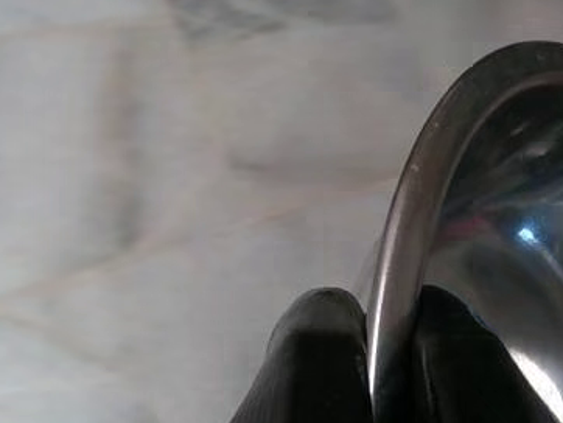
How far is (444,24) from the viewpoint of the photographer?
2.605ft

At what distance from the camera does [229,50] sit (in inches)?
30.49

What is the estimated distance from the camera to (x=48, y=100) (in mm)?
773

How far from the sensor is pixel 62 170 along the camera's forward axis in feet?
2.447

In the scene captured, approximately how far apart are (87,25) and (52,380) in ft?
1.367

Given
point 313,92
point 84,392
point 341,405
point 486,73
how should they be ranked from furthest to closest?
1. point 313,92
2. point 84,392
3. point 486,73
4. point 341,405

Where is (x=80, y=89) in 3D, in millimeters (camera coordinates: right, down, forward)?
(-234, -141, 774)

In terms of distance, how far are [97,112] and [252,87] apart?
18.3 centimetres

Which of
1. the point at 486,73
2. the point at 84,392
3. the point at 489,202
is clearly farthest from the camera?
the point at 84,392

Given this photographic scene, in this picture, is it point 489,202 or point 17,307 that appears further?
point 17,307

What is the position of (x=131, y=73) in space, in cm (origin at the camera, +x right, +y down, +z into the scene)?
(-17.5, -16.0, 77.3)

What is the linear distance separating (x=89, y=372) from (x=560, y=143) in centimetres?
58.0

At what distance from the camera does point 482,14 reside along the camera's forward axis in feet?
2.627

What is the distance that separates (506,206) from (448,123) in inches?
3.02

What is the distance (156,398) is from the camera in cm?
63.9

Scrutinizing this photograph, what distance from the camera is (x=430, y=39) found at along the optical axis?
789mm

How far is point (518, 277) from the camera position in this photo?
17.4cm

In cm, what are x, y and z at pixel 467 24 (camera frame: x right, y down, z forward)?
(23.3, -23.3, 79.6)

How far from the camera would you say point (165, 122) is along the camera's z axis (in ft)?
2.485

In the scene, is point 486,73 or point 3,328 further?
point 3,328

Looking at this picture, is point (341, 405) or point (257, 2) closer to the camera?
point (341, 405)

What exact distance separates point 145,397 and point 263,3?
1.562 feet

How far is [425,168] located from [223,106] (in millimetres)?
685
